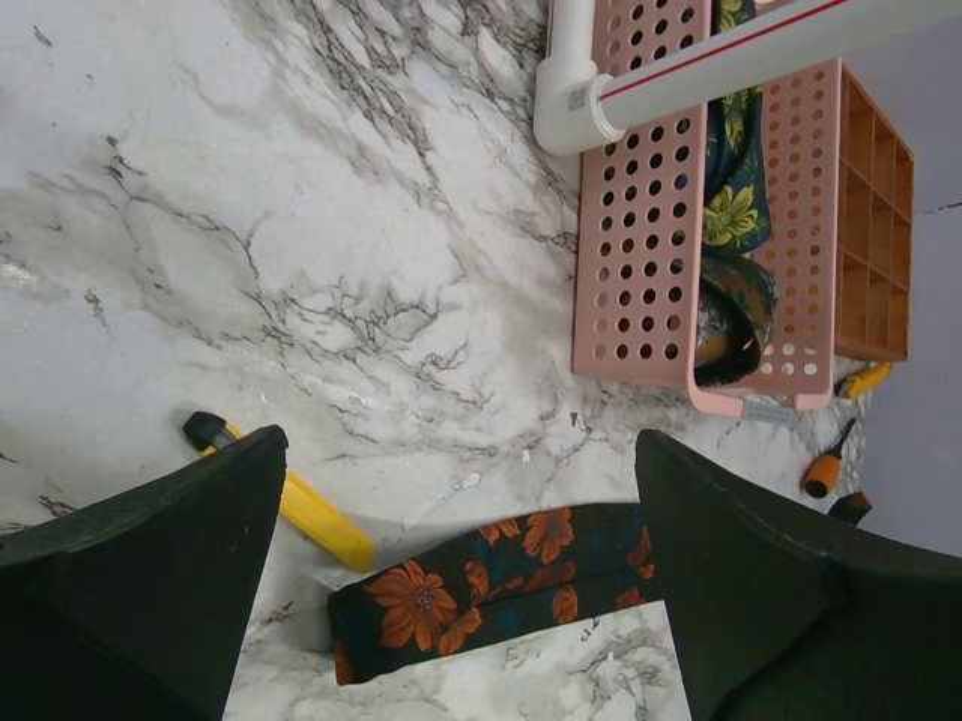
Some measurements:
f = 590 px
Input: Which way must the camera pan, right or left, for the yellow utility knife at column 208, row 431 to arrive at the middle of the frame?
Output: Left.
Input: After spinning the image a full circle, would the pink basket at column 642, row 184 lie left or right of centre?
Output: Right.
